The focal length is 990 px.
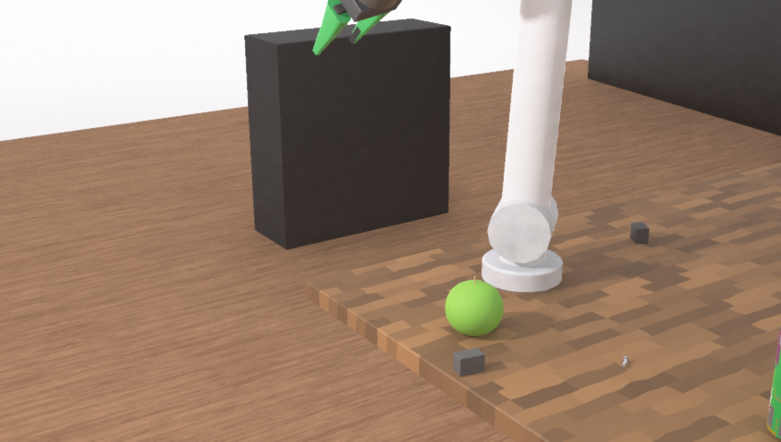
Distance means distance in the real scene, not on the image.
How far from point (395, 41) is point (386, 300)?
7.849 ft

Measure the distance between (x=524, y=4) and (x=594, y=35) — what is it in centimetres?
547.1

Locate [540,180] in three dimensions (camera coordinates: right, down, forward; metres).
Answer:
(0.224, -0.061, 1.482)

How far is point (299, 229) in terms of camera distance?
3742 mm

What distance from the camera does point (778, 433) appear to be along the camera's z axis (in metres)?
1.114

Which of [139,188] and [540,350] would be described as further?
[139,188]

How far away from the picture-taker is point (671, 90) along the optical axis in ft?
19.809

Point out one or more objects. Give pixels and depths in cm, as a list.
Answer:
- block (639, 233): 170.7 cm

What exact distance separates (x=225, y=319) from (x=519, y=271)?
1818mm

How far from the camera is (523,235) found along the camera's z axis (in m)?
1.493

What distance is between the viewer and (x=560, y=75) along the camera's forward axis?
143.8 cm

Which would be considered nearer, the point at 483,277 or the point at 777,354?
the point at 777,354

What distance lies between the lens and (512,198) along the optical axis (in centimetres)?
150.0

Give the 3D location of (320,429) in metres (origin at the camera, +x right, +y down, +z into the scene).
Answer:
(-0.180, 0.533, 2.527)

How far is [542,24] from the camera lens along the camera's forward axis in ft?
4.594

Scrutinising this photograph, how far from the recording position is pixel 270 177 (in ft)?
12.233

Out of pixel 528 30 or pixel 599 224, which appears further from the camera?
pixel 599 224

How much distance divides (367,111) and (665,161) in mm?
1799
